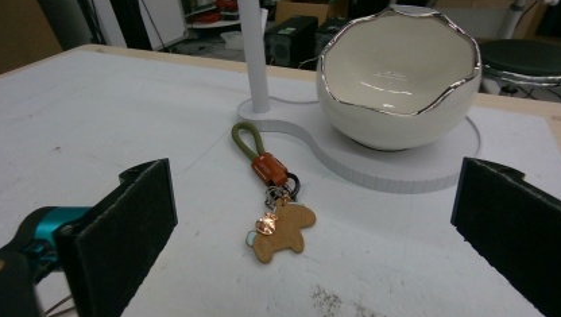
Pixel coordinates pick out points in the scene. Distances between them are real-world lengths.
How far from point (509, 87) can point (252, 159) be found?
110.9 cm

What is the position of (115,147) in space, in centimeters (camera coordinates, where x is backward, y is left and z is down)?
(-32.2, 18.2, -1.2)

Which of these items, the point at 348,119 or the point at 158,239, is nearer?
the point at 158,239

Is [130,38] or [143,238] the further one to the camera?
[130,38]

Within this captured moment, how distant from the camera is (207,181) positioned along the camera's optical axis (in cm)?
27.1

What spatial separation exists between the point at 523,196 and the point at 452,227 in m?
0.170

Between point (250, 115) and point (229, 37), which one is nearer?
point (250, 115)

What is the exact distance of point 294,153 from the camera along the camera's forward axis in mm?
297

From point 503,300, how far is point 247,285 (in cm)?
15.7

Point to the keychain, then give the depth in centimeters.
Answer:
[275, 198], 24.4 centimeters

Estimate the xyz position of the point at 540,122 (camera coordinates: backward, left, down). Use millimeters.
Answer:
(-317, -284, -40)

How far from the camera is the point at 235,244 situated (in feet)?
0.711

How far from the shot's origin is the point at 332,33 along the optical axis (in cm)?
158.9

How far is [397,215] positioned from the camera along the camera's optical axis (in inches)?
9.05

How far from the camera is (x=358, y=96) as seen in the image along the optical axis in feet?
1.012

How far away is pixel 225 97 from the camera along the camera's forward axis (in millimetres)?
396

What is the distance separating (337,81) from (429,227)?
0.515 ft

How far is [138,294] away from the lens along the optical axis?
7.52 inches
